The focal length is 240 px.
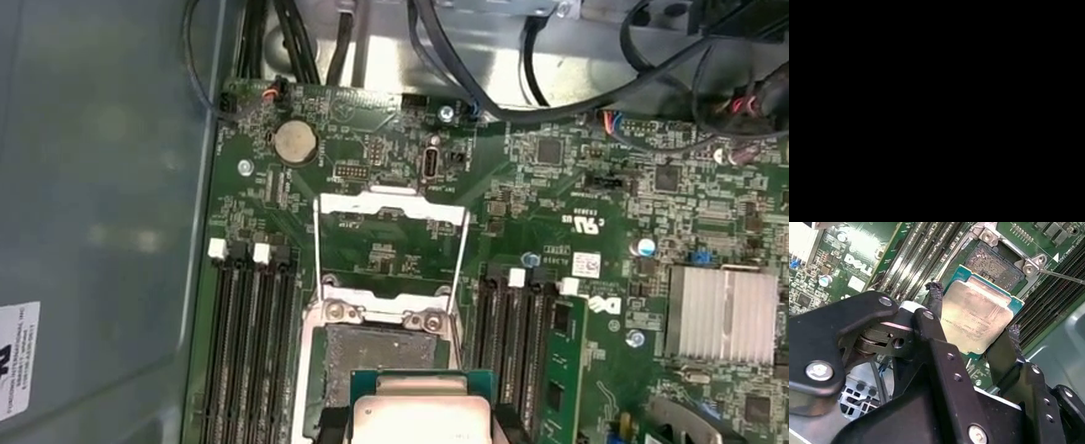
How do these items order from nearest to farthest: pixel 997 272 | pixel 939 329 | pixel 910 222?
pixel 939 329 < pixel 910 222 < pixel 997 272

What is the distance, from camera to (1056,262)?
0.203m

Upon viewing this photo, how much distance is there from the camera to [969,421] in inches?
2.47

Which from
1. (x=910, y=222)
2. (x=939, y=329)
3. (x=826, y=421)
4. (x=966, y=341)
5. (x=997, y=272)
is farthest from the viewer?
(x=997, y=272)

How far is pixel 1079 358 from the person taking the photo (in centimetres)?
19.5

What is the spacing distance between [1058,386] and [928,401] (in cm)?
7.3

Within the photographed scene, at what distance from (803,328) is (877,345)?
0.111ft

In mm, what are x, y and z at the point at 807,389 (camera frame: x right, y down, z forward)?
(-30, 13, 57)

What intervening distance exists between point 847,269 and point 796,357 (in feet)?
0.577

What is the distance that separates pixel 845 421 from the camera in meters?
0.065

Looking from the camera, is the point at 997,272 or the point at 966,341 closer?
the point at 966,341

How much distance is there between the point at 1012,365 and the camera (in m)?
0.126

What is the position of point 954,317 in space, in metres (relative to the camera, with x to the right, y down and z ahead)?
(0.010, -0.009, 0.144)

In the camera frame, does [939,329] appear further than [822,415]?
Yes

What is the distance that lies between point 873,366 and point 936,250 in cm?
13.5

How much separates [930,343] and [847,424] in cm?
3.9

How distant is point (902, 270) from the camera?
0.699 feet

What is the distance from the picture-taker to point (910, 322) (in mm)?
110

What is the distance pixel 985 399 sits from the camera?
8.5 centimetres

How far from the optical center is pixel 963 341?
153mm

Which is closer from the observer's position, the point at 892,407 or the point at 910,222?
the point at 892,407

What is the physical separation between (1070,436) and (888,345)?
86mm

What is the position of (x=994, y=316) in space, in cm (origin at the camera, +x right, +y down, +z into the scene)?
(3.4, -1.0, 14.1)
